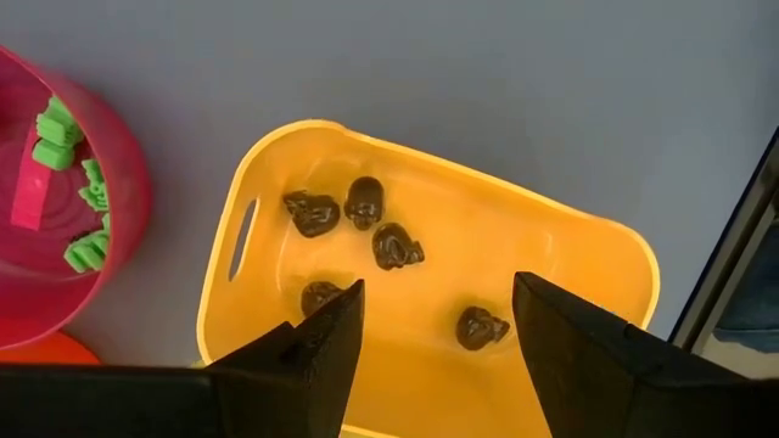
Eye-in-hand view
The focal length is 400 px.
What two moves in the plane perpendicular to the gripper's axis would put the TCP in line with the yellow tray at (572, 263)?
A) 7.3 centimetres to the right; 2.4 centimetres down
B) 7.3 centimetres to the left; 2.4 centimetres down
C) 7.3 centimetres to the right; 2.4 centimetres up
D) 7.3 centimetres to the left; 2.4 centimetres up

A)

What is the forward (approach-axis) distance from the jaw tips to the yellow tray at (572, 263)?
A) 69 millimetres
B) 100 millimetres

A)

